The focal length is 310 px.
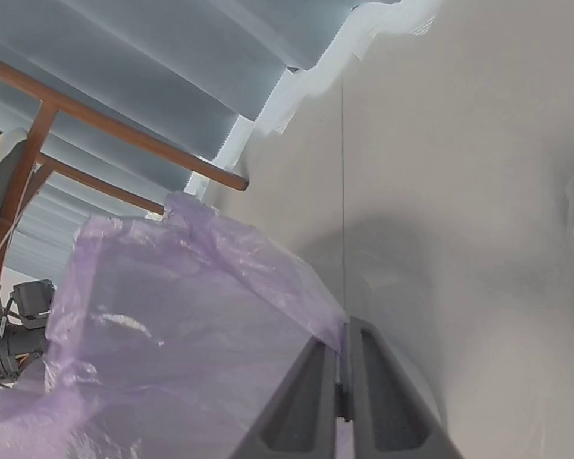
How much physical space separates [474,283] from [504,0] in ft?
1.142

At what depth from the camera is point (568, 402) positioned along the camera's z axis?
13.8cm

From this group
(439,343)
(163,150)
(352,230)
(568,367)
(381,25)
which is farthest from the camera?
(163,150)

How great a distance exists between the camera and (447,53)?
12.16 inches

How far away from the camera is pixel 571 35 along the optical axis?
0.583ft

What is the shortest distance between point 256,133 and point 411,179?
0.475m

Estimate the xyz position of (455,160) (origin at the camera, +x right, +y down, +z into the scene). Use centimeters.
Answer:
(16.3, -6.4, 26.4)

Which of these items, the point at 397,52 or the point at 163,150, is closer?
the point at 397,52

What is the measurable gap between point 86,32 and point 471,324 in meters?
0.837

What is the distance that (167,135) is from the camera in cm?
73.0

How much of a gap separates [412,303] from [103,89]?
2.425ft

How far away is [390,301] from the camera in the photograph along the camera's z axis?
281 mm

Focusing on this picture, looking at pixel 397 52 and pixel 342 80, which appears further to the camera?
pixel 342 80

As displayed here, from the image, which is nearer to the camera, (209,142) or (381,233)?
(381,233)

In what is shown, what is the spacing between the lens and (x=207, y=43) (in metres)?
0.531

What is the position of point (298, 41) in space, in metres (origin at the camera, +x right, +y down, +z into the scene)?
(0.010, -0.320, 0.470)

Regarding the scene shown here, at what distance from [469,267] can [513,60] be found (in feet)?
0.725

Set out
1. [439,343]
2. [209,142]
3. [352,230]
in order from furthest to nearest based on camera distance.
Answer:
[209,142], [352,230], [439,343]

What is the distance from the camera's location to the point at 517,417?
16.2cm

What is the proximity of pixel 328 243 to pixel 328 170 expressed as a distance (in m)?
0.110

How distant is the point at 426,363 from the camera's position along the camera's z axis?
232 mm

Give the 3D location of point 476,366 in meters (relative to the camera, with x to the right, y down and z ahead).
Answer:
(0.135, 0.109, 0.198)

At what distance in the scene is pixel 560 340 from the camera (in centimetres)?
15.5
